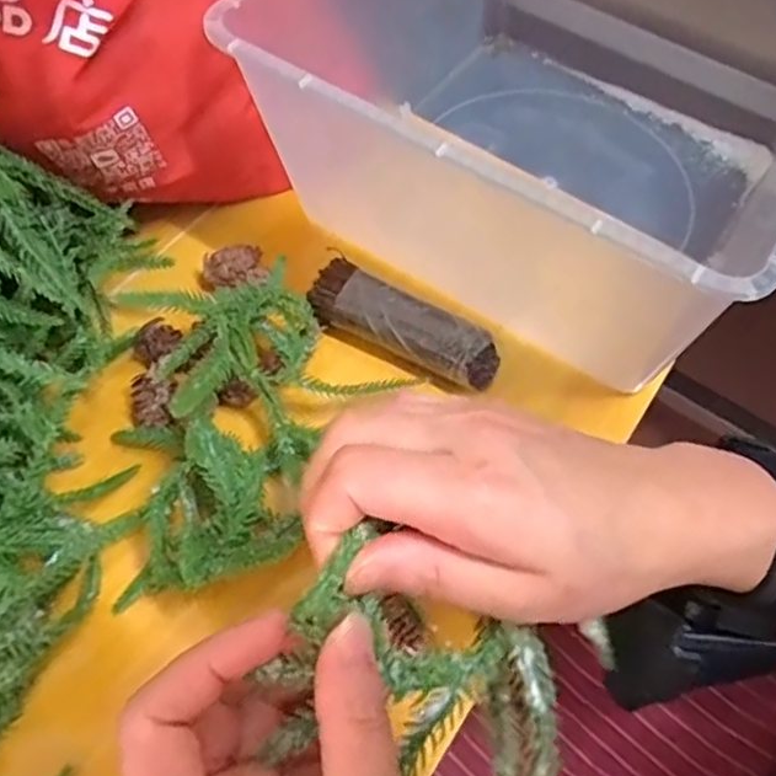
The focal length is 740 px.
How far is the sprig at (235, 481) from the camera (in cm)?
37.3
